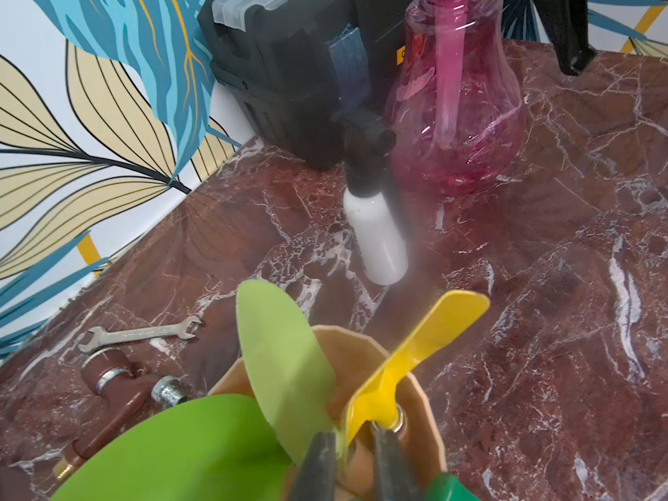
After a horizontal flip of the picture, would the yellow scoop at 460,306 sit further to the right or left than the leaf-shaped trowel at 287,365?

left

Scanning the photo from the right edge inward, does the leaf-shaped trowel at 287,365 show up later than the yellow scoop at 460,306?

yes

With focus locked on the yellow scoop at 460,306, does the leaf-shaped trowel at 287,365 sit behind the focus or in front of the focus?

behind the focus

